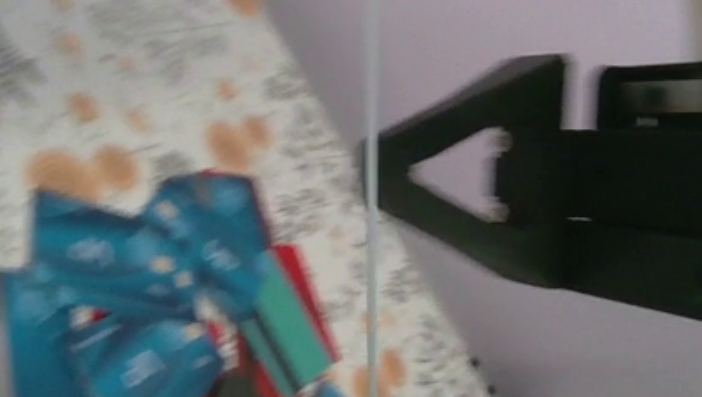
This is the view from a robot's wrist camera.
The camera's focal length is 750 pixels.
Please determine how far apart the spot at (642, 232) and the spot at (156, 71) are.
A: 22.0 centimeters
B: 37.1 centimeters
B
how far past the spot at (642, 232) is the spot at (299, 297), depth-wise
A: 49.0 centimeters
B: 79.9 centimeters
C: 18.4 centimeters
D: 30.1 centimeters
D
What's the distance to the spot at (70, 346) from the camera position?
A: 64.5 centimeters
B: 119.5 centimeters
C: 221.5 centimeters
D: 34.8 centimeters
D
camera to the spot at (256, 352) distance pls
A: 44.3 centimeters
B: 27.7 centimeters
A
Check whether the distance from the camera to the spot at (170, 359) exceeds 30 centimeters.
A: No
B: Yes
B
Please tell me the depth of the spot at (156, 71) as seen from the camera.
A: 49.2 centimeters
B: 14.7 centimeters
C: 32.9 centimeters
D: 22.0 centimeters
A
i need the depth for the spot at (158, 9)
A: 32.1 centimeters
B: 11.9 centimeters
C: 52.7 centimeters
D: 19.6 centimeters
C
